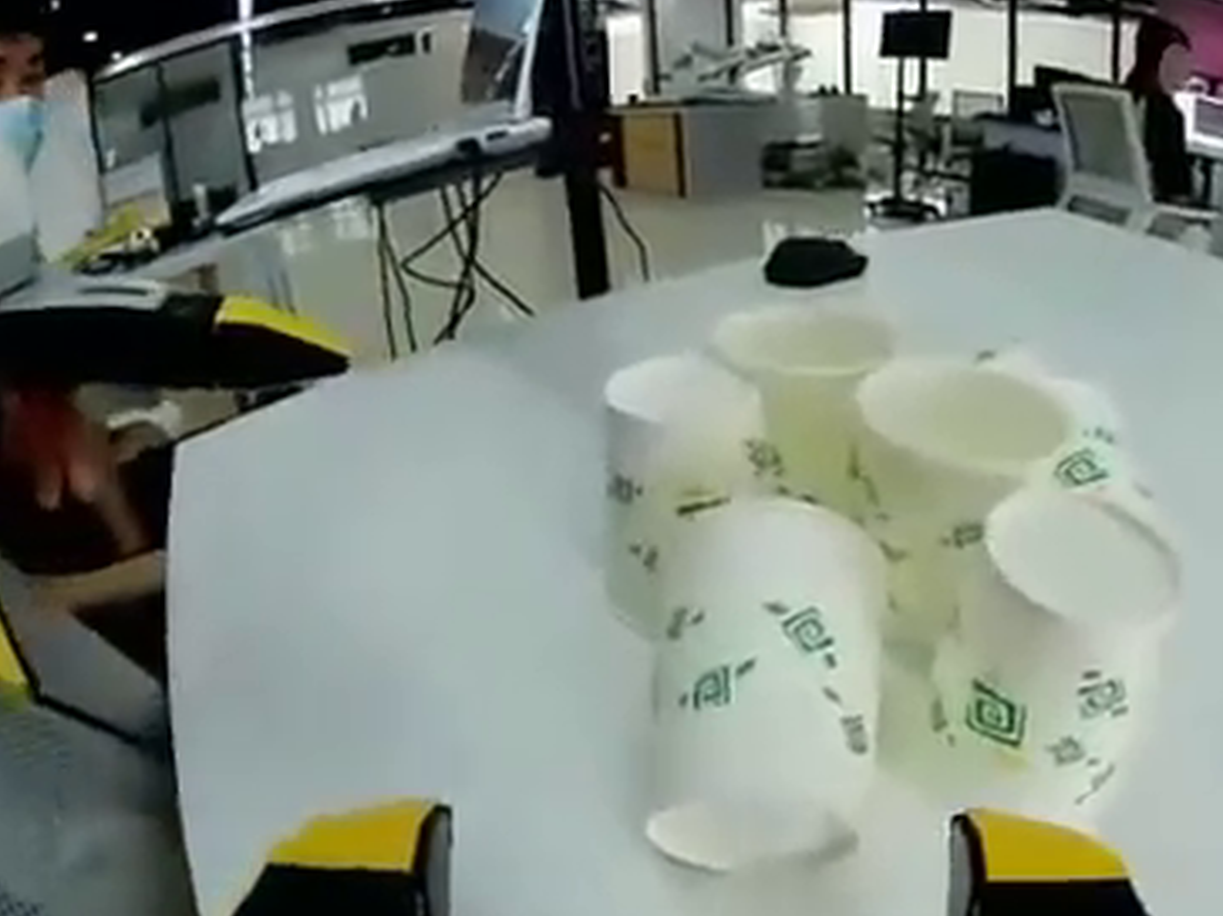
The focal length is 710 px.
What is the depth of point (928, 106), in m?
4.50
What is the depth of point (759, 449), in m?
0.24
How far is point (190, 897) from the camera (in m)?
0.16
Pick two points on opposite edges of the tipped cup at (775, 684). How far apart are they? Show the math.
Actual size: about 5.7 cm
Opposite edges: (656, 678), (882, 691)
Size in pixels = sqrt((882 - 656)^2 + (691 - 678)^2) = 226 px
